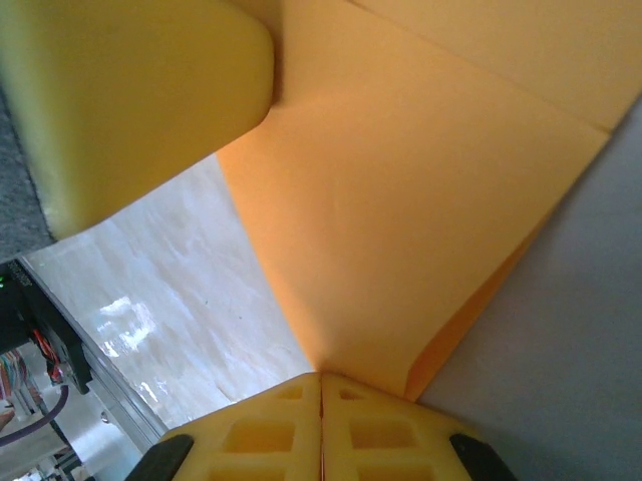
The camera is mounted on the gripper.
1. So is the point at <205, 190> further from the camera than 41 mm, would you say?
yes
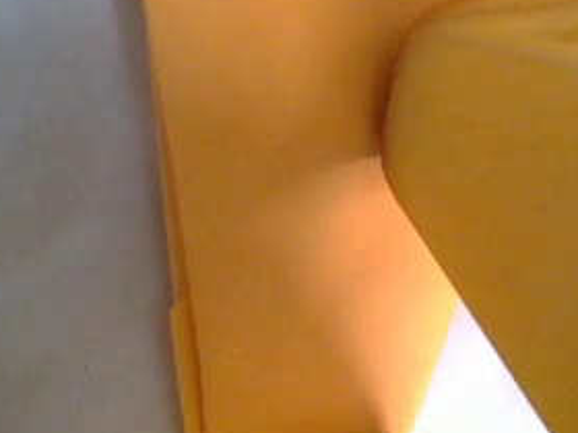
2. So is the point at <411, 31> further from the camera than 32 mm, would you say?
yes
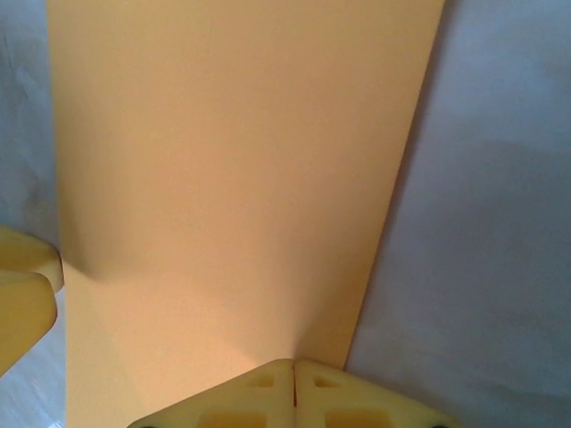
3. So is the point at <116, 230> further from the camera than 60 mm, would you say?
yes
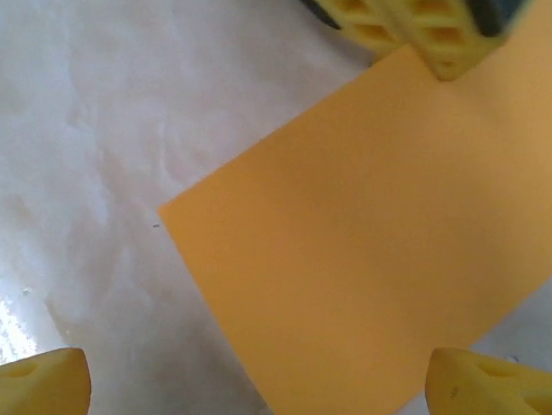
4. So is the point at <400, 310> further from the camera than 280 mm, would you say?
no
